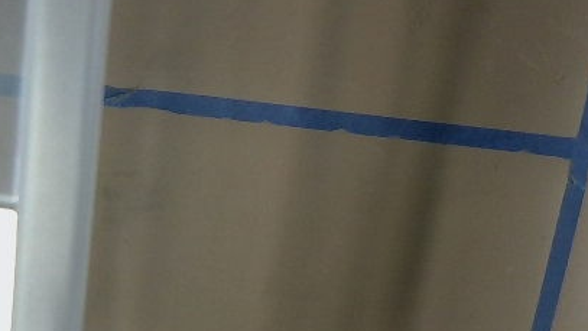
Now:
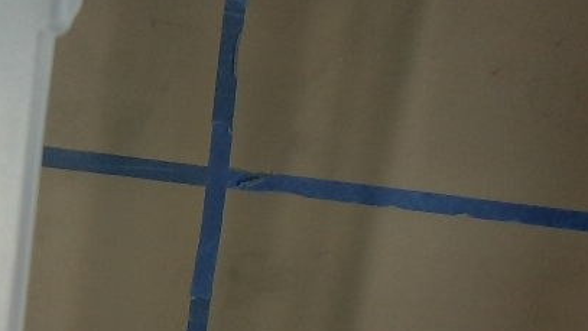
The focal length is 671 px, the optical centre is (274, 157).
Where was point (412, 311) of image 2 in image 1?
[292, 231]
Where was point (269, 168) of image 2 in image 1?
[135, 83]
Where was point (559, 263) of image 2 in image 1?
[445, 181]
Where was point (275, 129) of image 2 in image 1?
[139, 42]
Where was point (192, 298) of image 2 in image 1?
hidden
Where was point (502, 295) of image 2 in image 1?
[385, 215]
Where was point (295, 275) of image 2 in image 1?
[169, 194]
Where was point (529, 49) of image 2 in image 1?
out of view
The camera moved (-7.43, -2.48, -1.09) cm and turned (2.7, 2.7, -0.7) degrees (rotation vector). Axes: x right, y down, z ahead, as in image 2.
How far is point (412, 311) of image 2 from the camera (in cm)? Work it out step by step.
In image 1: (292, 231)
Lens distortion: small
Corrected for the turn = (292, 231) rotated by (-2.7, -2.7, 0.7) degrees = (259, 263)
Disparity in x = 259 − 412 = -153 px
Pixels from centre = 259 − 274 = -15 px
Depth = (focal length × move right − pixels from centre × move ahead) / disparity = (671 × (-7.43) − (-15) × (-1.09)) / (-153) = (-4985.53 − 16.35) / (-153) = -5001.88 / (-153) = 32.7 cm
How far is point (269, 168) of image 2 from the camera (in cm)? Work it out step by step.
In image 1: (135, 83)
Lens distortion: small
Corrected for the turn = (135, 83) rotated by (-2.7, -2.7, 0.7) degrees = (103, 112)
Disparity in x = 103 − 269 = -166 px
Pixels from centre = 103 − 274 = -171 px
Depth = (focal length × move right − pixels from centre × move ahead) / disparity = (671 × (-7.43) − (-171) × (-1.09)) / (-166) = (-4985.53 − 186.39) / (-166) = -5171.92 / (-166) = 31.2 cm
